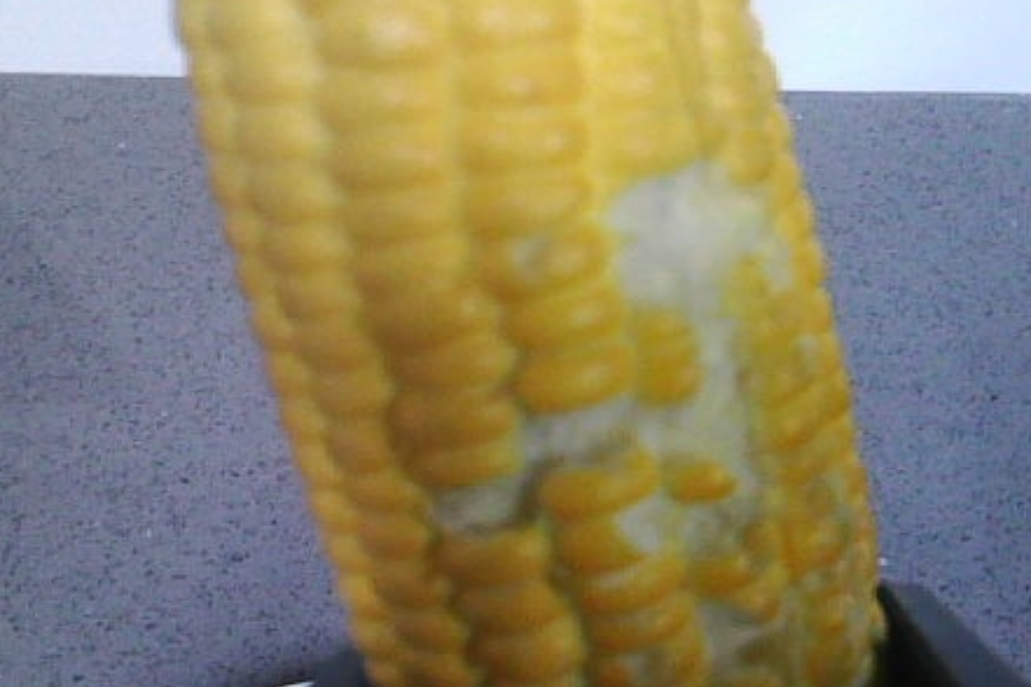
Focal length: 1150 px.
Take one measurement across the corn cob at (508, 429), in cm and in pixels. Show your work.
Actual span ≈ 4.2 cm
Endpoints: (307, 482), (836, 343)
Span in the image = √((836 − 307)² + (482 − 343)²) = 547 px
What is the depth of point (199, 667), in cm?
40.9
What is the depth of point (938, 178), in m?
0.55
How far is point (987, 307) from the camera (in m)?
0.51
